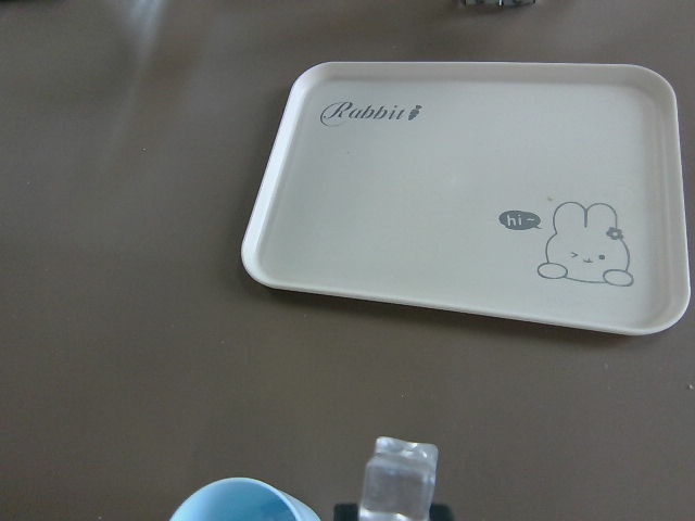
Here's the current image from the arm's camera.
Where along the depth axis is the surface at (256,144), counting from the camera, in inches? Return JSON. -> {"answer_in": 17.6}
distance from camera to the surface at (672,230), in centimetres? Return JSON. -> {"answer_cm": 33.5}
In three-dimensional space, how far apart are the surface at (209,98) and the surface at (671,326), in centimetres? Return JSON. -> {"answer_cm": 42.6}
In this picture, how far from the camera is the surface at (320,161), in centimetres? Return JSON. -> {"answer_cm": 42.4}
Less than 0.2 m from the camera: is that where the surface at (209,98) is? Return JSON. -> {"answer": false}
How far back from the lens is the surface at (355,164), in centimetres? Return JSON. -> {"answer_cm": 41.6}
